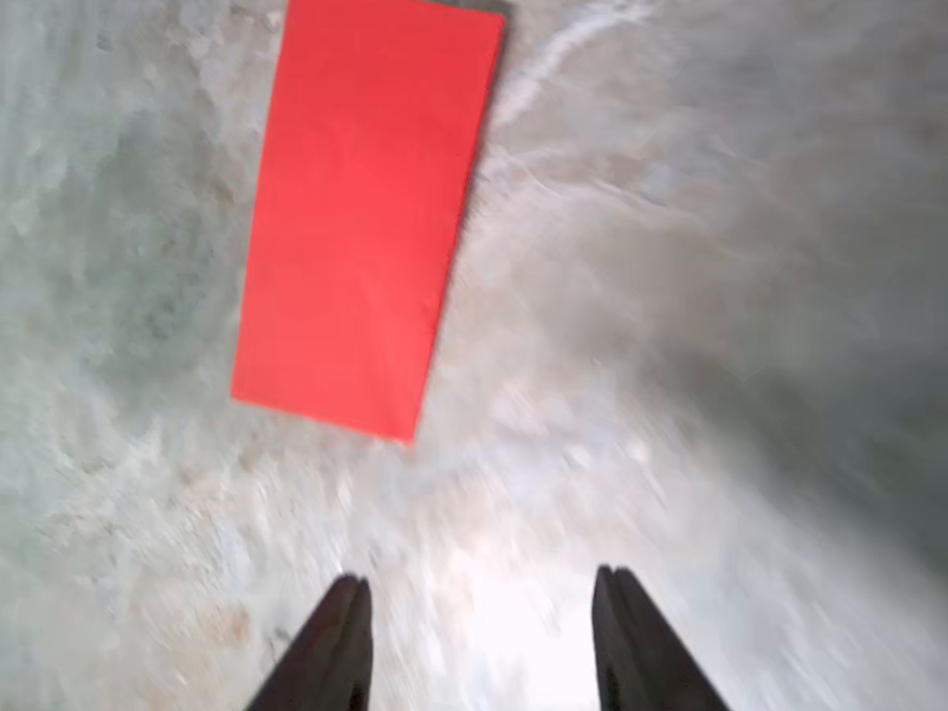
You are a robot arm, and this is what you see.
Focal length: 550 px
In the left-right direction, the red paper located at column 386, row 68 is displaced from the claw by 25 mm left.
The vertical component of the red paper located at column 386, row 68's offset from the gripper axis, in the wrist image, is 74 mm up.
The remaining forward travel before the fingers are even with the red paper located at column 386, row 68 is 98 mm.
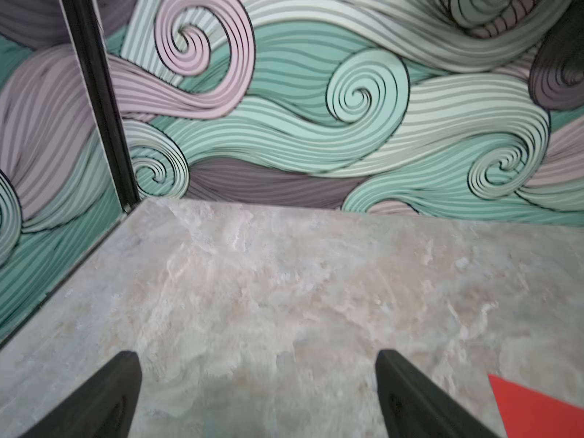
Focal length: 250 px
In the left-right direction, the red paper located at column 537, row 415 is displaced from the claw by 242 mm right.
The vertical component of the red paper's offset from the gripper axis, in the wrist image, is 145 mm down.
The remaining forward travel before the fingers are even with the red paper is 55 mm.
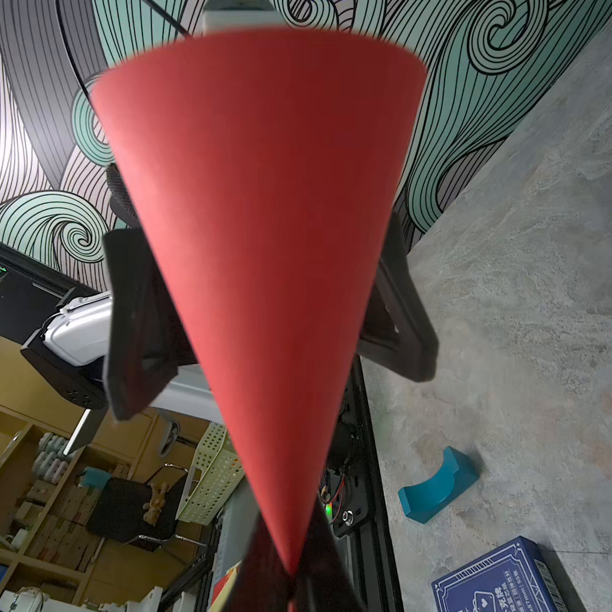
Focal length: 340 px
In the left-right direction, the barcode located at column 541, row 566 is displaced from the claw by 176 mm right.
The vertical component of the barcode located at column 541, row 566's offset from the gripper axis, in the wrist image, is 170 mm down.
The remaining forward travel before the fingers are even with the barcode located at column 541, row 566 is 74 mm.
